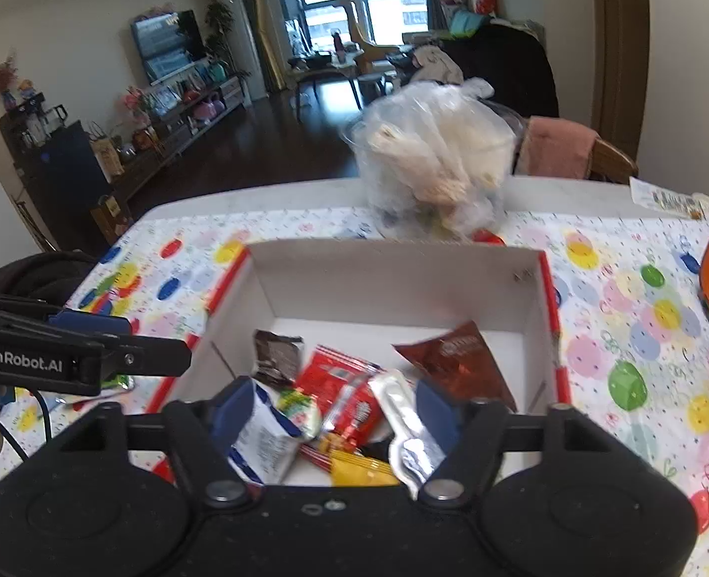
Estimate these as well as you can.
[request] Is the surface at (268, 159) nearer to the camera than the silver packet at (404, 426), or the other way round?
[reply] silver packet at (404, 426)
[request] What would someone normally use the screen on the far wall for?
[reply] It's normally used for watching shows and films.
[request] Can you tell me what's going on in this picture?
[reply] A dark gripper is held over an open white box of small, colourful packets on a table with a balloon-patterned cloth, with a living area in the background.
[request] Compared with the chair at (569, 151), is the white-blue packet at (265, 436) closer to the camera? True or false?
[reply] True.
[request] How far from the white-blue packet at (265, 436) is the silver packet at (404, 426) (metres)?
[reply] 0.111
